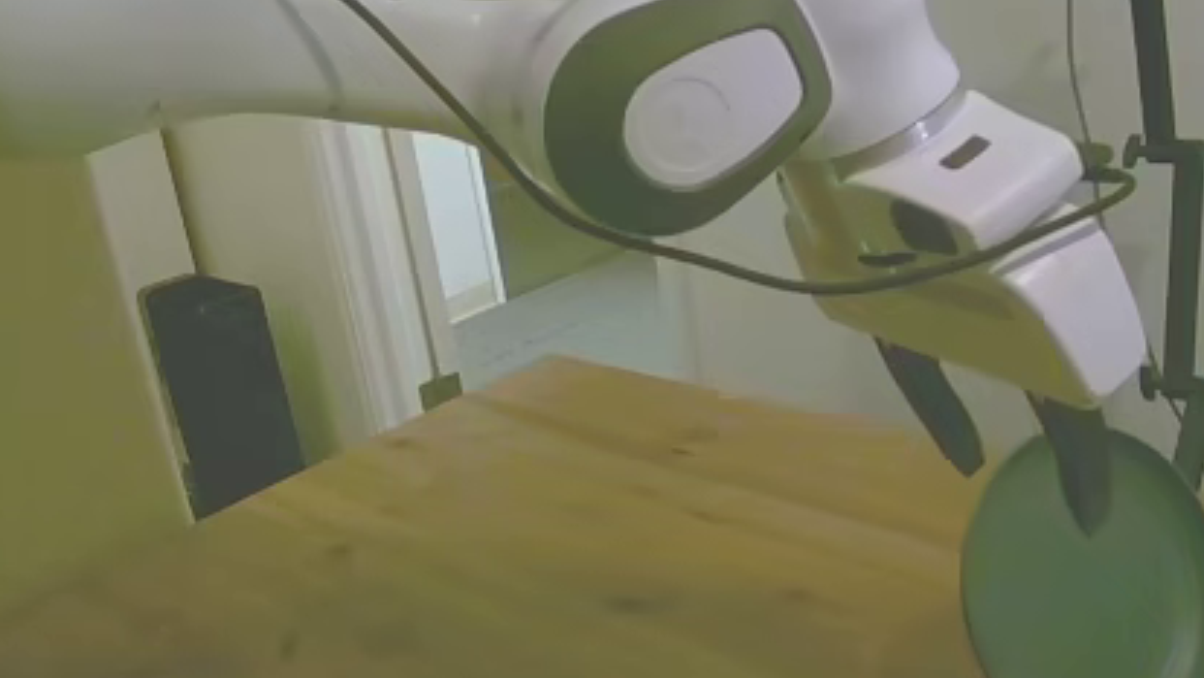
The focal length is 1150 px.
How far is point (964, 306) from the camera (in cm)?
48.5
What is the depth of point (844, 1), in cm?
43.1
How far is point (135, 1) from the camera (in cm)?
37.0
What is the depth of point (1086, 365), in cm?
43.5
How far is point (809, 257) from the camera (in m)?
0.584
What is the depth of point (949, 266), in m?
0.453
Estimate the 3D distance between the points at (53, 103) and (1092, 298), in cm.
36.2
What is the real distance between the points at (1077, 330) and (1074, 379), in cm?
2.3
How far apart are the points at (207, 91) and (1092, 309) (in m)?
0.346
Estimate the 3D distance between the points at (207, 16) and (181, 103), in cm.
3.4
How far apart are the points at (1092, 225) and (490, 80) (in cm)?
25.4
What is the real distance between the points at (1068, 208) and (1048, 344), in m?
0.054
